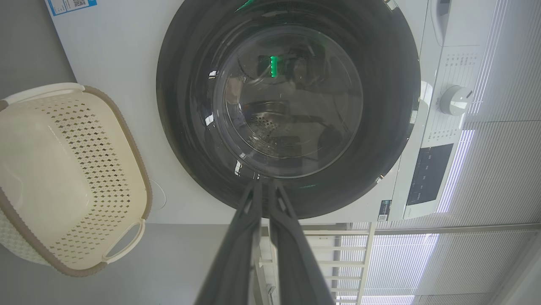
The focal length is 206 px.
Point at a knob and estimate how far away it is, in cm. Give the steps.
Pixel: (454, 99)
Opposite edges: (440, 97), (470, 104)
Apparent span = sqrt((470 - 440)**2 + (104 - 97)**2) = 31 px
Real span ~ 5.5 cm
Distance = focal length * real span / apparent span = 206 * 5.5 / 31 = 36.5 cm
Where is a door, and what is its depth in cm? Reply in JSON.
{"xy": [186, 126], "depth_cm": 40.4}
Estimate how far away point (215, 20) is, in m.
0.328
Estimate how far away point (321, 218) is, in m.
0.526
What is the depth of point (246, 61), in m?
0.381
